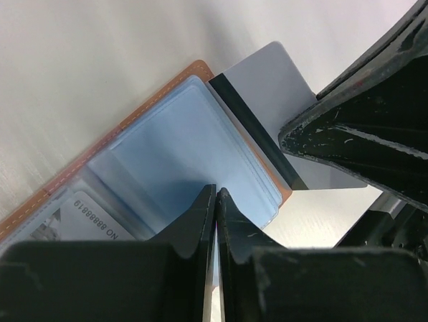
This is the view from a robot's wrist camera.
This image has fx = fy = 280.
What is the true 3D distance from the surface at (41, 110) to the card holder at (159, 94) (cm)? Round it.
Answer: 5 centimeters
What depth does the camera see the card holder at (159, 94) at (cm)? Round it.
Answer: 14 centimeters
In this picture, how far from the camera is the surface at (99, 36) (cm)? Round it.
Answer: 13 centimeters
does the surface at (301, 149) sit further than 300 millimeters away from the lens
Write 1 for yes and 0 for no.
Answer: 0
